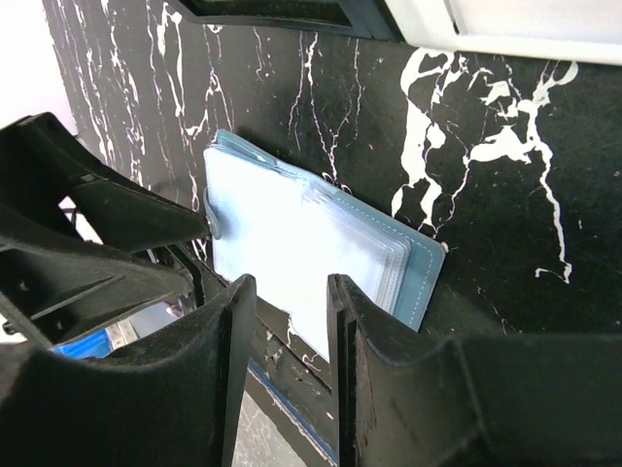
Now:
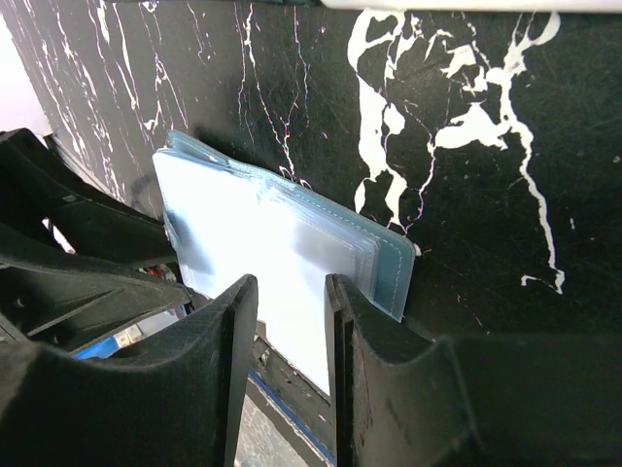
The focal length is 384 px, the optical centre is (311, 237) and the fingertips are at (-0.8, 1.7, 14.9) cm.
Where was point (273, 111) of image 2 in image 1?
[324, 124]
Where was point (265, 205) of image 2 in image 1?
[307, 205]
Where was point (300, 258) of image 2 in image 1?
[334, 255]
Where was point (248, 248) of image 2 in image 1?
[283, 245]
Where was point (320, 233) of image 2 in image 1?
[355, 234]
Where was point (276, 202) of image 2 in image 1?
[317, 203]
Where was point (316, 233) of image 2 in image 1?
[352, 234]
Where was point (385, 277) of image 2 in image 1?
[413, 274]
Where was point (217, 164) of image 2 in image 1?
[265, 164]
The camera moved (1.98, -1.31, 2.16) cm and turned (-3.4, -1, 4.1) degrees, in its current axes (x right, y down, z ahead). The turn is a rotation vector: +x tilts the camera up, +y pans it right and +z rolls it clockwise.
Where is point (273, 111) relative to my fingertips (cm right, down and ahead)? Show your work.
Match in image 1: (324, 124)
Lens distortion: small
With the camera's turn undone = (324, 124) rotated by (3.4, 1, -4.1) degrees = (322, 98)
Disparity in x = 322 - 273 = 49 px
Pixels from centre = 322 - 311 = 11 px
Depth = (focal length * move right - pixels from centre * move ahead) / disparity = (384 * 1.98 - 11 * 2.16) / 49 = (760.32 - 23.76) / 49 = 736.56 / 49 = 15.0 cm
Right of the camera = (x - centre x) * depth / focal length = (273 - 311) * 15.0 / 384 = -1.5 cm
Down from the camera = (y - centre y) * depth / focal length = (111 - 237) * 15.0 / 384 = -4.9 cm
From the fingertips = (right, down, depth) - fingertips = (-1.5, -4.9, 15.0) - (-0.8, 1.7, 14.9) = (-0.7, -6.6, 0.1) cm
Is that point where the fingertips would close? no
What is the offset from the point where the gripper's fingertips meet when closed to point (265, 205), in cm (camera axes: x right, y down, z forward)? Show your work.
Match in image 1: (307, 205)
Lens distortion: small
With the camera's turn undone = (307, 205) rotated by (3.4, 1, -4.1) degrees = (311, 182)
Disparity in x = 311 - 265 = 46 px
Pixels from centre = 311 - 311 = 0 px
Depth = (focal length * move right - pixels from centre * move ahead) / disparity = (384 * 1.98 - 0 * 2.16) / 46 = (760.32 - 0) / 46 = 760.32 / 46 = 16.5 cm
Right of the camera = (x - centre x) * depth / focal length = (265 - 311) * 16.5 / 384 = -2.0 cm
Down from the camera = (y - centre y) * depth / focal length = (205 - 237) * 16.5 / 384 = -1.4 cm
From the fingertips = (right, down, depth) - fingertips = (-2.0, -1.4, 16.5) - (-0.8, 1.7, 14.9) = (-1.2, -3.1, 1.6) cm
Is that point where the fingertips would close? no
